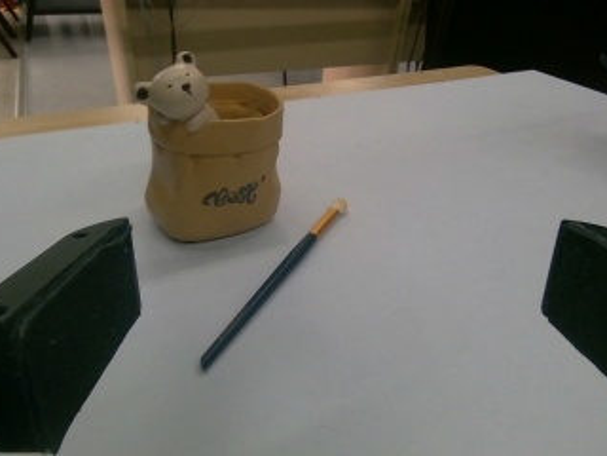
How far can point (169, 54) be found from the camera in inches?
58.10

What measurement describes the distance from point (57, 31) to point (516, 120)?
3.887m

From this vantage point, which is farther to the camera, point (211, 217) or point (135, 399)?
point (211, 217)

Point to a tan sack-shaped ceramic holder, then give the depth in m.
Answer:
(215, 162), 0.220 m

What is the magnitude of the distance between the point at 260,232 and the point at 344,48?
1.728 meters

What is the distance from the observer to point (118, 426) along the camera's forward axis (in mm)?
161

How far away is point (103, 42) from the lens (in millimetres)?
3068

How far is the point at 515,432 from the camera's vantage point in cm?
17.3

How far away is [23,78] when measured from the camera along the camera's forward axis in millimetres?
2400

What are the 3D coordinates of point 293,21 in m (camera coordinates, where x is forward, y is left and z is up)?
(1.617, 0.042, 0.811)

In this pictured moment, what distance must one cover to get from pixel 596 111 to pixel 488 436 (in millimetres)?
494

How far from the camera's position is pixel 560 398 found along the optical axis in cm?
18.8

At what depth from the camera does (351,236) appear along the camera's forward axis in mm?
270

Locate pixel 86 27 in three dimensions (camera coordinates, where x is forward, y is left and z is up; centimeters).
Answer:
(340.9, 182.9, 168.4)

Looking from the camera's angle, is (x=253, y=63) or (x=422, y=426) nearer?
(x=422, y=426)

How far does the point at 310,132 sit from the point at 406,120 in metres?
0.114

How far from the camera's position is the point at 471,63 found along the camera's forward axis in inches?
56.38

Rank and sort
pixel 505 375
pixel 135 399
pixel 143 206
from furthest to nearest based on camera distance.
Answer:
1. pixel 143 206
2. pixel 505 375
3. pixel 135 399
